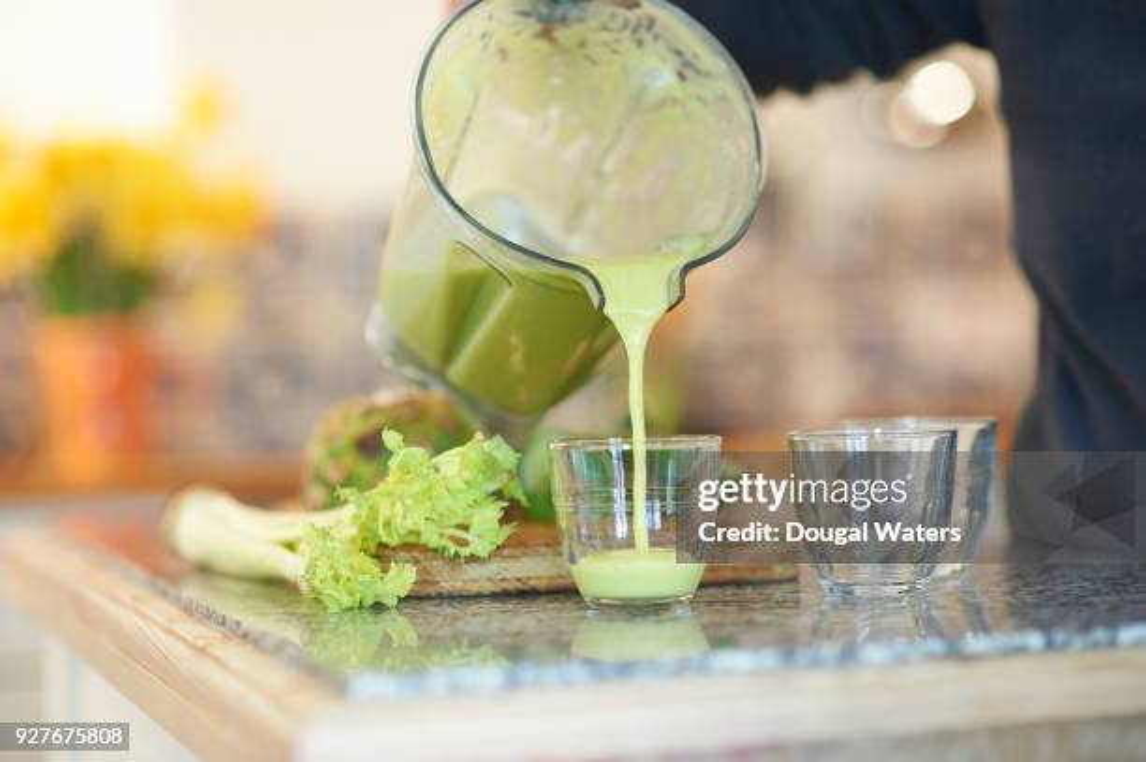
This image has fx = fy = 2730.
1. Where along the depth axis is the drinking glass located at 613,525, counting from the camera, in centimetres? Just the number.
136.9
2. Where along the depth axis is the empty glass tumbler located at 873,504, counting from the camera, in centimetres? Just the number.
134.4
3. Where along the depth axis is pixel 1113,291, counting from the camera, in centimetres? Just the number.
169.6
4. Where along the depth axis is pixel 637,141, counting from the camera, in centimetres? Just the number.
162.3
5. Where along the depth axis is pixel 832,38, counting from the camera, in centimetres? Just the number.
188.5
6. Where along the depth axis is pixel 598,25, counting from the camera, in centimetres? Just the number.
161.0
